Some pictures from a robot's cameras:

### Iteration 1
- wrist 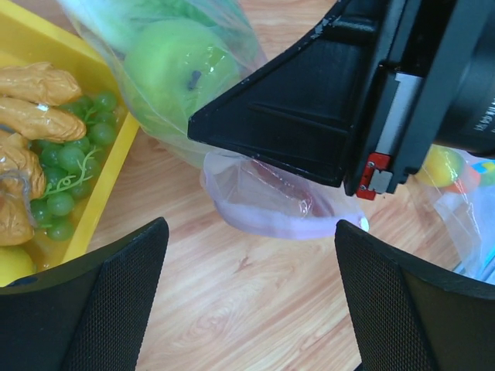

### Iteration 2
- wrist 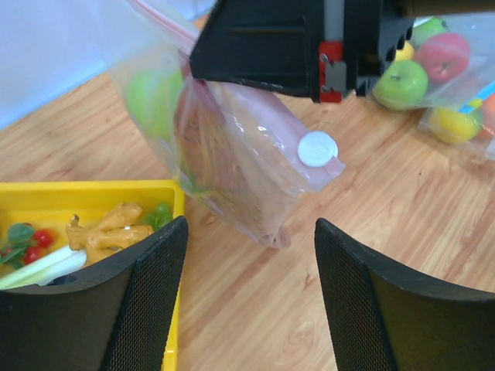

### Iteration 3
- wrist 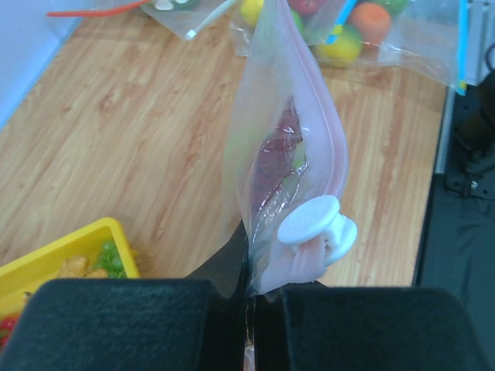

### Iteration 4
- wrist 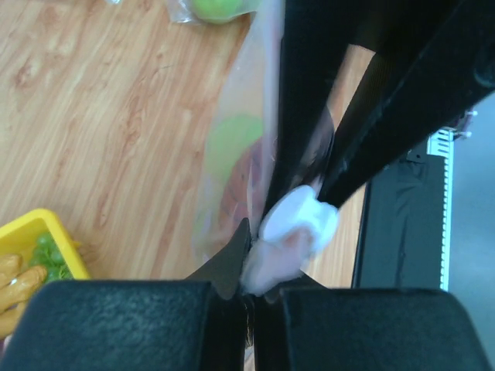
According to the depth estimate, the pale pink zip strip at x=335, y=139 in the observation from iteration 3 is 4 inches from the camera.
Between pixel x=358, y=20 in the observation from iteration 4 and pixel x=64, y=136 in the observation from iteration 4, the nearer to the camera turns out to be pixel x=358, y=20 in the observation from iteration 4.
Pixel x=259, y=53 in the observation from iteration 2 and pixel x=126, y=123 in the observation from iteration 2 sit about 17 inches from each other.
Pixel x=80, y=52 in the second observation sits 20 inches from the camera.
